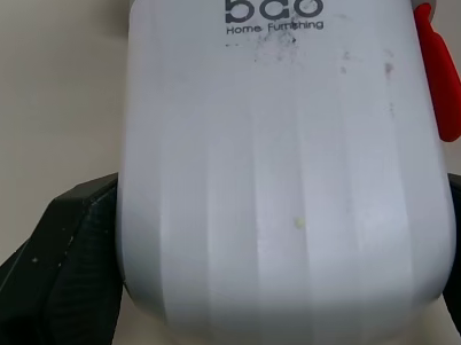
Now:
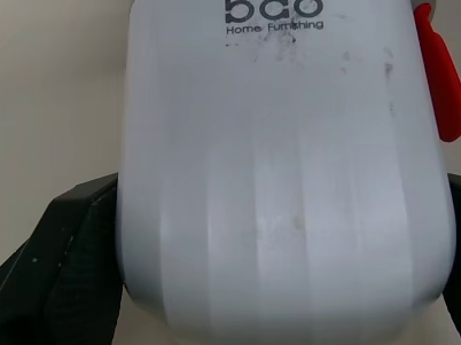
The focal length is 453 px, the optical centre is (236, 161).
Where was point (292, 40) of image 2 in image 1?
moved
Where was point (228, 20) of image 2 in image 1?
moved
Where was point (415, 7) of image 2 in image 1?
on the gripper
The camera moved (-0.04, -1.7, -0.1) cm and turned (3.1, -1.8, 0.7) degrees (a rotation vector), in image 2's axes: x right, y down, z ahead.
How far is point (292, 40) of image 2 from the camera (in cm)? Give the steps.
Same point in image 1: it moved, so can't triangulate
Estimated depth ≈ 8.3 cm
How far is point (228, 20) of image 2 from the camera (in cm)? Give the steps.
Same point in image 1: it moved, so can't triangulate
Estimated depth ≈ 8.7 cm
